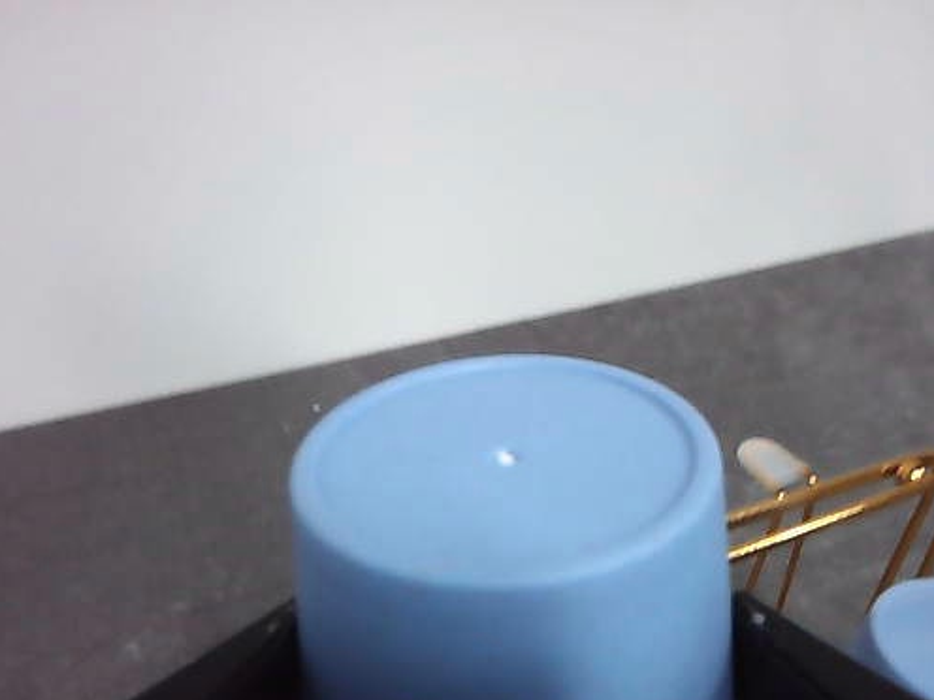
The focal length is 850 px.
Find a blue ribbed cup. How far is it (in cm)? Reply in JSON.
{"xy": [509, 518], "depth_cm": 9.5}
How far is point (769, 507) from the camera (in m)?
0.268
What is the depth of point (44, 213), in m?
0.505
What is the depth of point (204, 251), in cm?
56.0
